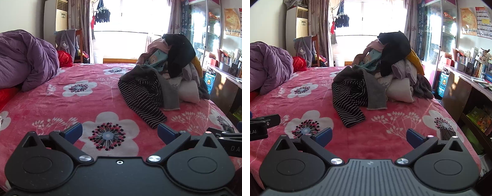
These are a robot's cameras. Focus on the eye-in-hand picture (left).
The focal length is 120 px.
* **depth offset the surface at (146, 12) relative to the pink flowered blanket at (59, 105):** 230 cm
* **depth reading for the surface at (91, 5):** 180 cm
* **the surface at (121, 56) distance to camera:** 351 cm
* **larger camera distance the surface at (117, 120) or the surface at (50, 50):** The surface at (50, 50)
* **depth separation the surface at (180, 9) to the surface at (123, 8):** 119 cm
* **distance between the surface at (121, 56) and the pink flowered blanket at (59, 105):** 331 cm
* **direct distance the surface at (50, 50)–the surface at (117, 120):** 90 cm
